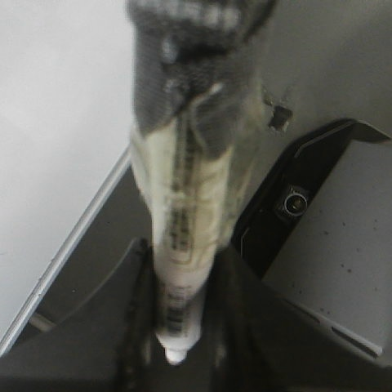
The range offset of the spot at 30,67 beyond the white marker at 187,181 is 21.0 centimeters.
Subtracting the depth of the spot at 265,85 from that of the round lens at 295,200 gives -15.0 centimeters.
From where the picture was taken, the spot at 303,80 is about 100.5 centimeters away.
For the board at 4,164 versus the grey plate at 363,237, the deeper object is the grey plate.
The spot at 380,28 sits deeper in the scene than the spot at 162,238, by 91.4 centimeters.
